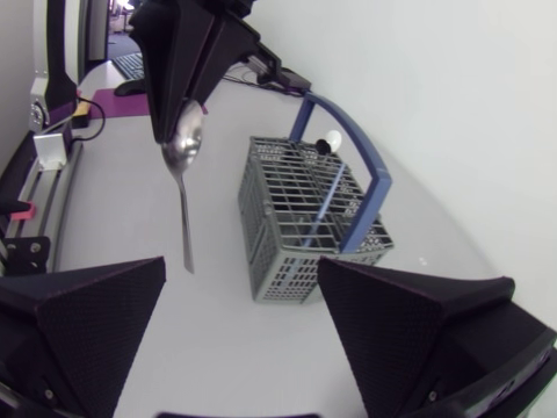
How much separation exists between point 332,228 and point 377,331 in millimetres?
219

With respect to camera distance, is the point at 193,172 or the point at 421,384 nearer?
the point at 421,384

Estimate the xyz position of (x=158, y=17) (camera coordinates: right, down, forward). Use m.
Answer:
(-0.067, -0.113, 0.114)

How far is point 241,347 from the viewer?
0.27 meters

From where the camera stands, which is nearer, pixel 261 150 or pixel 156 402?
pixel 156 402

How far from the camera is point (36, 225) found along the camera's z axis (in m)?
0.24

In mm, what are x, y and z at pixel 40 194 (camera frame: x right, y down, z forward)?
(-353, -17, 274)

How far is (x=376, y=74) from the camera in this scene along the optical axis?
821 mm

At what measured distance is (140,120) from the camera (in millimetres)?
579

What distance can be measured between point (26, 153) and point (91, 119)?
1606 mm

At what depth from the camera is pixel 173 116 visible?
113 millimetres

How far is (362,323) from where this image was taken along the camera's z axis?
7.5cm

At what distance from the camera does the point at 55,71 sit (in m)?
0.25

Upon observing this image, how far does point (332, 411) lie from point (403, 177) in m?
0.67

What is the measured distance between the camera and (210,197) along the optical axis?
441mm

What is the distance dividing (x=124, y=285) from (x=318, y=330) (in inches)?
11.90

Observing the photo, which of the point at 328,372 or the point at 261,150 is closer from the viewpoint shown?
the point at 328,372
